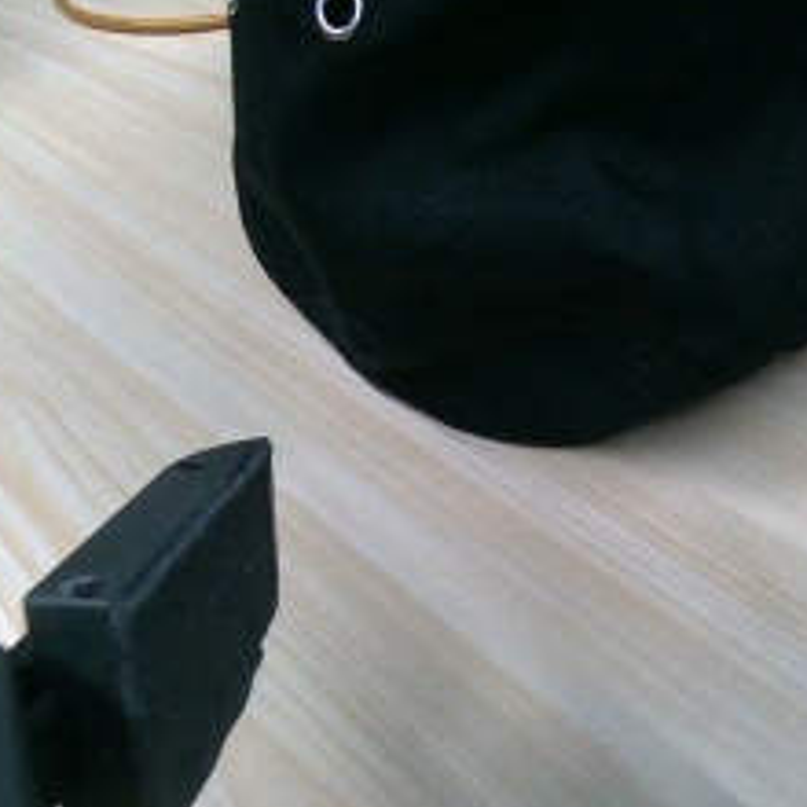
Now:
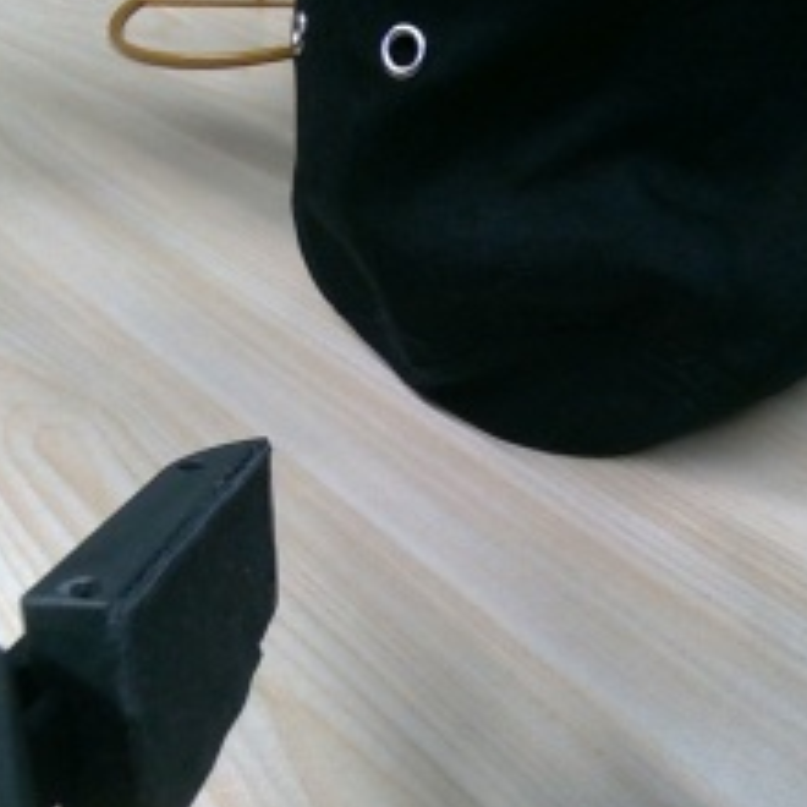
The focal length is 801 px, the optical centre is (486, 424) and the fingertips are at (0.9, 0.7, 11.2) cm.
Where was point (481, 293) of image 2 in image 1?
[427, 275]
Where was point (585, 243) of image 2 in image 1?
[536, 223]
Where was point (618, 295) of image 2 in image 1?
[572, 278]
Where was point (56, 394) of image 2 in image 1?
out of view
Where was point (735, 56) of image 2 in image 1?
[696, 24]
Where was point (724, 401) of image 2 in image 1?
[683, 390]
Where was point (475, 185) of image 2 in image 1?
[419, 158]
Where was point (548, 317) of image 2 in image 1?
[499, 301]
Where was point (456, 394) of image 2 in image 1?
[405, 380]
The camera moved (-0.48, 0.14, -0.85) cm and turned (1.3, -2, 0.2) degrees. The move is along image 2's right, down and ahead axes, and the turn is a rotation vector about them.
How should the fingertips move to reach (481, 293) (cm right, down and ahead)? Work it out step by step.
Same point in image 1: (427, 275)
Lens distortion: small
Corrected for the turn = (427, 275) rotated by (-1.3, 2, -0.2) degrees = (455, 294)
Disparity in x = 455 − 481 = -26 px
Pixels from centre = 455 − 486 = -31 px
Depth = (focal length × move right − pixels from centre × move ahead) ÷ disparity = (801 × (-0.48) − (-31) × (-0.85)) ÷ (-26) = (-384.48 − 26.35) ÷ (-26) = -410.83 ÷ (-26) = 15.8 cm
Right of the camera = (x − centre x) × depth ÷ focal length = (481 − 486) × 15.8 ÷ 801 = -0.1 cm
Down from the camera = (y − centre y) × depth ÷ focal length = (293 − 424) × 15.8 ÷ 801 = -2.6 cm
Offset = (right, down, depth) − fingertips = (-0.1, -2.6, 15.8) − (0.9, 0.7, 11.2) = (-1.0, -3.3, 4.6) cm
Between the fingers? no
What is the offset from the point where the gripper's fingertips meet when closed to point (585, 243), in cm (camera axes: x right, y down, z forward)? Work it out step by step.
Same point in image 1: (536, 223)
Lens distortion: small
Corrected for the turn = (536, 223) rotated by (-1.3, 2, -0.2) degrees = (563, 241)
Disparity in x = 563 − 585 = -22 px
Pixels from centre = 563 − 486 = 77 px
Depth = (focal length × move right − pixels from centre × move ahead) ÷ disparity = (801 × (-0.48) − 77 × (-0.85)) ÷ (-22) = (-384.48 − (-65.45)) ÷ (-22) = -319.03 ÷ (-22) = 14.5 cm
Right of the camera = (x − centre x) × depth ÷ focal length = (585 − 486) × 14.5 ÷ 801 = 1.8 cm
Down from the camera = (y − centre y) × depth ÷ focal length = (243 − 424) × 14.5 ÷ 801 = -3.3 cm
Offset = (right, down, depth) − fingertips = (1.8, -3.3, 14.5) − (0.9, 0.7, 11.2) = (0.9, -4.0, 3.3) cm
Between the fingers? no
